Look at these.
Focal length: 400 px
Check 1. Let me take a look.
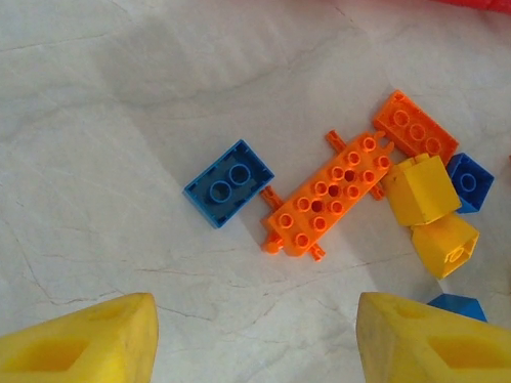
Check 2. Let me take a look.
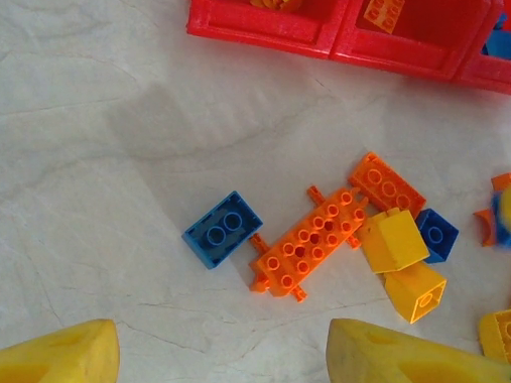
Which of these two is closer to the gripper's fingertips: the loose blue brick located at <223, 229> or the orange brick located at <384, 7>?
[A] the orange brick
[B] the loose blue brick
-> B
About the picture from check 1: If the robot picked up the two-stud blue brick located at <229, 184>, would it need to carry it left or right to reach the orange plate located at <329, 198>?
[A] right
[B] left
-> A
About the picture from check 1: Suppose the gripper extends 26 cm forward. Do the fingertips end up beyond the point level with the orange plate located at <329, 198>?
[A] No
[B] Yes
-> B
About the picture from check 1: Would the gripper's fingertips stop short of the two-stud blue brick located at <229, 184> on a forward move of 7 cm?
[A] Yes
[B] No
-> A
